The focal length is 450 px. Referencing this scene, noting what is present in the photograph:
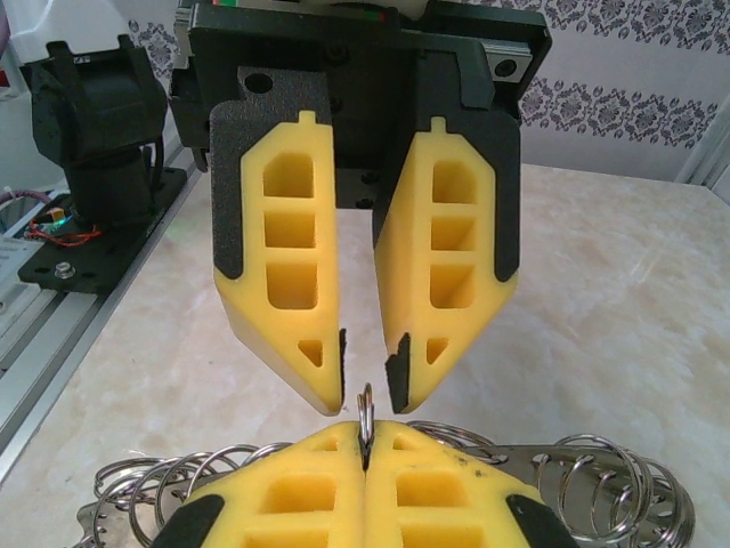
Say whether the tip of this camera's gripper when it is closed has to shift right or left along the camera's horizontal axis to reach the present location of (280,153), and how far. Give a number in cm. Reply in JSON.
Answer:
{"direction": "left", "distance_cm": 1.9}

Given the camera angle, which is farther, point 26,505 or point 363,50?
point 26,505

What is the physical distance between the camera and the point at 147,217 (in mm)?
409

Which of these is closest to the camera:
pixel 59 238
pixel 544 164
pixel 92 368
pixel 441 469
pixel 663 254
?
pixel 441 469

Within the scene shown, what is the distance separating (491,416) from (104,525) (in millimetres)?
230

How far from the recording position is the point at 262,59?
0.344 ft

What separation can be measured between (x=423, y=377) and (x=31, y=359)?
0.996 ft

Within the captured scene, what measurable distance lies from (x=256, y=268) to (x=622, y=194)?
648 millimetres

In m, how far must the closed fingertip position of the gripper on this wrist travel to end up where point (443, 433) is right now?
0.159

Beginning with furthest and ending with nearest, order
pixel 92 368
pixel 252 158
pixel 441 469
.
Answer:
pixel 92 368 > pixel 252 158 > pixel 441 469

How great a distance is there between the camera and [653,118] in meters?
0.671

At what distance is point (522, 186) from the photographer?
23.23 inches

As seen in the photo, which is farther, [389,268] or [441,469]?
[389,268]

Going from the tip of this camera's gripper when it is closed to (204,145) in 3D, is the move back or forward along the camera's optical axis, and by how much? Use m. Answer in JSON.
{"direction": "forward", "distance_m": 0.040}

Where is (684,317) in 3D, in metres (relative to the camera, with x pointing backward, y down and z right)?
(-0.412, 0.036, 0.296)

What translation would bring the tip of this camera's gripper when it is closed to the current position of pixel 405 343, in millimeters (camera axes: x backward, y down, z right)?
(-7, -21, 8)

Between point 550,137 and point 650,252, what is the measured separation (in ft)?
0.894

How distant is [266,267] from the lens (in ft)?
0.308

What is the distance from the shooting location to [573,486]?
232 millimetres

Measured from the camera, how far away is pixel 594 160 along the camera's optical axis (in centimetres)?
71.1

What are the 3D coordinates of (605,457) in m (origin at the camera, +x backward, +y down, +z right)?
(-0.239, 0.096, 0.129)

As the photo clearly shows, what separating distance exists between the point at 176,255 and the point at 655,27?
0.671 m

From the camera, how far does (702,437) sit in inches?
12.14

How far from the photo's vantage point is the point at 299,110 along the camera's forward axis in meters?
0.099

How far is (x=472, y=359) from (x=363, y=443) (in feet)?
0.898

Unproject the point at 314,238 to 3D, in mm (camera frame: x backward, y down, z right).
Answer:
(-99, -9, -11)

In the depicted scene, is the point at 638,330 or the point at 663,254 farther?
the point at 663,254
